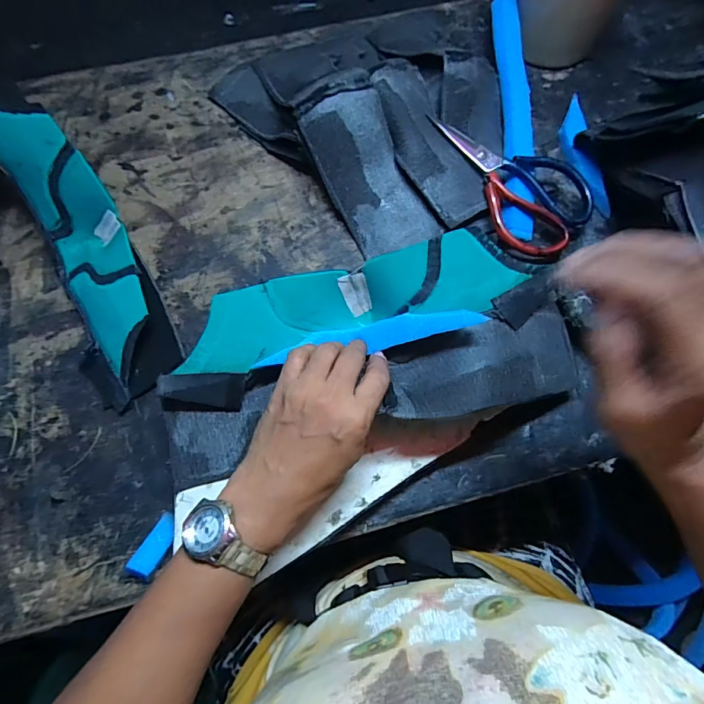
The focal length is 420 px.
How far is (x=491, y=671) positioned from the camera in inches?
7.39

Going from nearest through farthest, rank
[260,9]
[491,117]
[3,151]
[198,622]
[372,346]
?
1. [198,622]
2. [372,346]
3. [3,151]
4. [491,117]
5. [260,9]

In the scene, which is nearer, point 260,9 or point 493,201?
point 493,201

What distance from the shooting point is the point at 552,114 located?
1.648 feet

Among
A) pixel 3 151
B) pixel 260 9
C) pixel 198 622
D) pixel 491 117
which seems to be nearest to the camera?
pixel 198 622

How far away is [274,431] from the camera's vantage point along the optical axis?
278 millimetres

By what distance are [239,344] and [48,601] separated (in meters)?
0.245

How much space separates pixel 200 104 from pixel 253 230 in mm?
199

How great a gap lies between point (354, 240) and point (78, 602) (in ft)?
1.296

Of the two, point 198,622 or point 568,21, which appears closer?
point 198,622

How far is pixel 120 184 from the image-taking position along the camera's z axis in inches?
18.36

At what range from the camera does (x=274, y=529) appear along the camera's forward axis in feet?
0.862

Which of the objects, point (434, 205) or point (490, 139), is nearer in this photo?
point (434, 205)

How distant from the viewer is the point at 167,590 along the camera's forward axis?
0.243 meters

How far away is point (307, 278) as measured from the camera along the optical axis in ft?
1.159

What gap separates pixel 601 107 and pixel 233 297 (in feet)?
1.641

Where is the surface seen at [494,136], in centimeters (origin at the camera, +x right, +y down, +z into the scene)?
(15.9, -24.1, 46.5)

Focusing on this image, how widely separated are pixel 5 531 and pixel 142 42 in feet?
1.979

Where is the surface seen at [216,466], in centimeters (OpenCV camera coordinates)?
(-10.9, 9.2, 33.3)

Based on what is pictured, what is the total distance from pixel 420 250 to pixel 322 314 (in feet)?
0.326

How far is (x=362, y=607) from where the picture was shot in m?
0.284

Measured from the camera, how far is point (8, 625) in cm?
31.5

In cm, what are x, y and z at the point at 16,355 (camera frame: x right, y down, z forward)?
(-31.8, 0.4, 39.4)
